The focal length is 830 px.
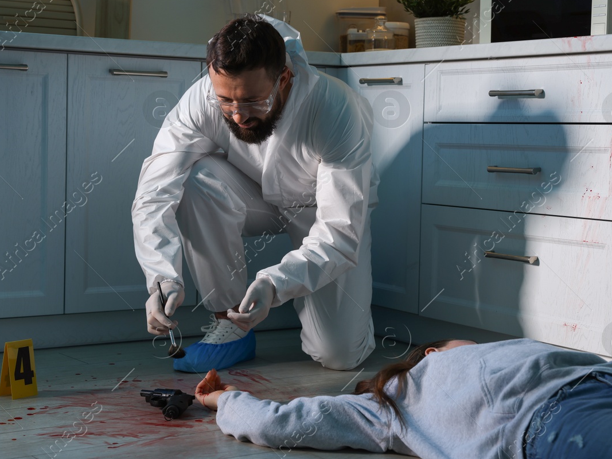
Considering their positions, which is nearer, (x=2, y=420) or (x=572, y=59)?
(x=2, y=420)

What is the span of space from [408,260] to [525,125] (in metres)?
0.55

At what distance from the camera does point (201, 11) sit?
2.92 meters

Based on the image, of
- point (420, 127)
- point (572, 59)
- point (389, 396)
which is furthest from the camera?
point (420, 127)

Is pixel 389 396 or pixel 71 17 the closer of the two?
pixel 389 396

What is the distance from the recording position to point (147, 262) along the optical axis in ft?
5.97

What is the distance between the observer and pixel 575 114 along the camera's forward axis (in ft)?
6.69

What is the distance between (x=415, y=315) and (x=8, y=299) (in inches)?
46.1

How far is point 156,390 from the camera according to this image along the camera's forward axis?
70.3 inches

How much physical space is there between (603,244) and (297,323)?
1.08m

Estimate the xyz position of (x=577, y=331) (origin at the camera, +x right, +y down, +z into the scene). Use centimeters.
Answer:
(66, 25, 205)

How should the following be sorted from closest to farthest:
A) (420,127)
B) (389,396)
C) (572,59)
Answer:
(389,396) → (572,59) → (420,127)

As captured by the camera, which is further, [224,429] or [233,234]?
[233,234]

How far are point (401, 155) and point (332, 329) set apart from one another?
2.00 ft

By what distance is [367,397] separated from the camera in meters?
1.56

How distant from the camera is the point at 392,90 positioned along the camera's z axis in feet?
8.22

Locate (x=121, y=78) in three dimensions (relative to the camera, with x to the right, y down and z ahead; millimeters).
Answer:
(-526, -430, 2342)

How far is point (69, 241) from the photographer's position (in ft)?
7.60

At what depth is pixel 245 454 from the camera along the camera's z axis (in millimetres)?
1511

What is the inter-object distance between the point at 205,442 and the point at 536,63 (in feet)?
4.13

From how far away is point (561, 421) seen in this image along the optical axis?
1.24 meters

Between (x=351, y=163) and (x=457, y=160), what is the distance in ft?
1.49

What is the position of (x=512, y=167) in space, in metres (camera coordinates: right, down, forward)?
(0.54, -0.16, 2.18)
